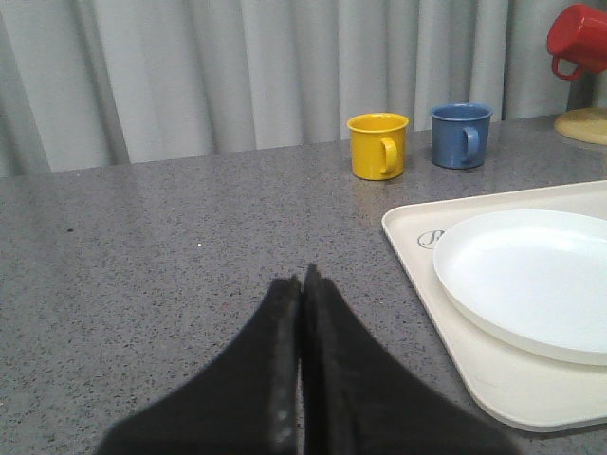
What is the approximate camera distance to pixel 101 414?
29.7cm

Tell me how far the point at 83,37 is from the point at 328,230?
45.8cm

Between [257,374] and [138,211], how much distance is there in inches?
20.69

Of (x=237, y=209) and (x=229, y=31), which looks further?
(x=229, y=31)

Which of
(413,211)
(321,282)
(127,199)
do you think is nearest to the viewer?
(321,282)

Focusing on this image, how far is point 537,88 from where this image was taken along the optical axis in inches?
29.21

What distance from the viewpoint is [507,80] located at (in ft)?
2.44

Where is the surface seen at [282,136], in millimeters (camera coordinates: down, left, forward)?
(-109, 35, 732)

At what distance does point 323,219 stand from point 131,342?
231 mm

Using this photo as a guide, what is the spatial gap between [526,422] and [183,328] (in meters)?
0.24

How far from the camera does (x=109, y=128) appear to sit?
2.342 feet

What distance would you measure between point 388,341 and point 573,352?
0.11m

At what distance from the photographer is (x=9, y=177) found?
712mm

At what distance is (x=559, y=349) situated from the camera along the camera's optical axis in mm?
287

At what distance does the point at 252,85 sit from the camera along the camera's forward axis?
69.1 cm

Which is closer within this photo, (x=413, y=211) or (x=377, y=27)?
(x=413, y=211)

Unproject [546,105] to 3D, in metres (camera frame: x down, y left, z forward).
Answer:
(-0.162, -0.391, 0.755)

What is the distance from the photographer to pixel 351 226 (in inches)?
19.14

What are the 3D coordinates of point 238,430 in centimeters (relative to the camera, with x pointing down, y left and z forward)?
(2.7, 0.8, 5.6)

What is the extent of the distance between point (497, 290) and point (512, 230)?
8.8 cm

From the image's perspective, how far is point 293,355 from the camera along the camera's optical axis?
0.08 meters

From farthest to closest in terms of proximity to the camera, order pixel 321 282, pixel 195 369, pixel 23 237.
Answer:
pixel 23 237
pixel 195 369
pixel 321 282

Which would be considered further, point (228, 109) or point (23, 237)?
point (228, 109)
